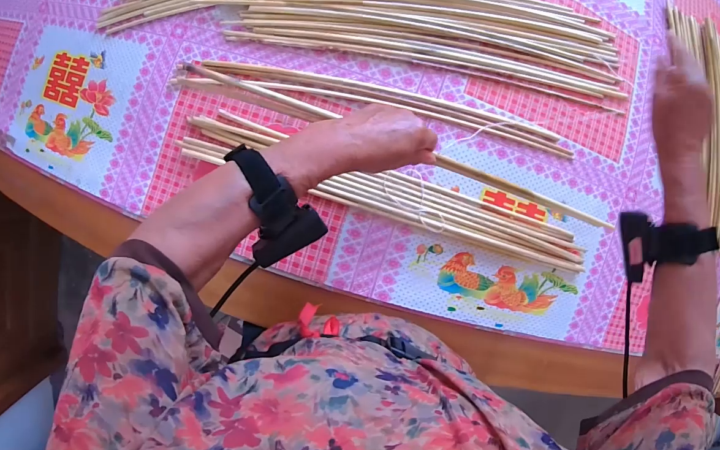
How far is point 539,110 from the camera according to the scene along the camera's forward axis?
489 mm

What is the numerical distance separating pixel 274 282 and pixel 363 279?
0.124 m

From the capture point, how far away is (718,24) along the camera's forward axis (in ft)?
1.586

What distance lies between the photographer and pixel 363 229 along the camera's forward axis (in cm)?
50.5

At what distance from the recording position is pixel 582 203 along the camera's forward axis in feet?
1.655

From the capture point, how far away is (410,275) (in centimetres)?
51.3

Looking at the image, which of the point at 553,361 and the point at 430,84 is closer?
the point at 430,84

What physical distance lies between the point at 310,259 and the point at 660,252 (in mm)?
416

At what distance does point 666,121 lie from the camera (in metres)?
0.250

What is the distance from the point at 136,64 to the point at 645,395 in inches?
29.52

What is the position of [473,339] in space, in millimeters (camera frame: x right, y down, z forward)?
(167, 175, 533)

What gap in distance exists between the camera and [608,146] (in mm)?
496

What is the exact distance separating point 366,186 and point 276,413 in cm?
33.4

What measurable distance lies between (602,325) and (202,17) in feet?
2.643

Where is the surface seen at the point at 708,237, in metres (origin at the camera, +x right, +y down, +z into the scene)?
(0.306, 0.017, 0.229)

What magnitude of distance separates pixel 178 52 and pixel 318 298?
1.349ft

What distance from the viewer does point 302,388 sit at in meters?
0.218

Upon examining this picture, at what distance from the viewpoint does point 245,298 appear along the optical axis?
1.729 ft

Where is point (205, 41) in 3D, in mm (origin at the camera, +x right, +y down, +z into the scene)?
(-235, -260, 470)
